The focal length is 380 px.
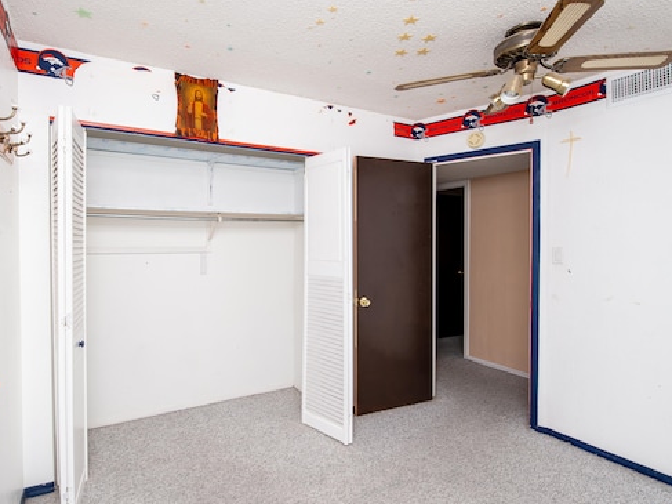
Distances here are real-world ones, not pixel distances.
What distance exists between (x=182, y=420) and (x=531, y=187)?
3.28 meters

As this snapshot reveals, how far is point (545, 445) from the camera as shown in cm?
286

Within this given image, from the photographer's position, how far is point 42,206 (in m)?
1.97

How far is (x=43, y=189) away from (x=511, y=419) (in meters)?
3.68

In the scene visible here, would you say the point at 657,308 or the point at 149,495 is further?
the point at 657,308

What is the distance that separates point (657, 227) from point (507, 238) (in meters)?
1.89

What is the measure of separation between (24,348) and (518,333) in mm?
4367

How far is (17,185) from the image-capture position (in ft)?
6.17

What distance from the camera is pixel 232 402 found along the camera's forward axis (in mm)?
3262

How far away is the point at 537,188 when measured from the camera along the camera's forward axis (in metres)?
3.09

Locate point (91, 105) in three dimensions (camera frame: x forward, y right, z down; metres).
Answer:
(2.19, -1.51, -0.90)

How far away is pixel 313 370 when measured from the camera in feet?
9.61

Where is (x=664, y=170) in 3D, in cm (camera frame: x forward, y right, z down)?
(250, 195, -49)

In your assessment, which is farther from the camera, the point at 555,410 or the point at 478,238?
the point at 478,238

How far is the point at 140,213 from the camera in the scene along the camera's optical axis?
2.71m

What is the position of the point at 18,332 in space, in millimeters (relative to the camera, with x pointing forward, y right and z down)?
(1894, -1719, 433)

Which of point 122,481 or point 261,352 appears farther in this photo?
point 261,352

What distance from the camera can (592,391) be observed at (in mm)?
2815

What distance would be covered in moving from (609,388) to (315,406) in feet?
6.52

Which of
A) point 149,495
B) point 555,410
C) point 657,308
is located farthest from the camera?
point 555,410

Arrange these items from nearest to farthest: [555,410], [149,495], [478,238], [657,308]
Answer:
[149,495] < [657,308] < [555,410] < [478,238]

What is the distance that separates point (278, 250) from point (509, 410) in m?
2.41

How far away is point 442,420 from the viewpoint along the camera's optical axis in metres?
3.15
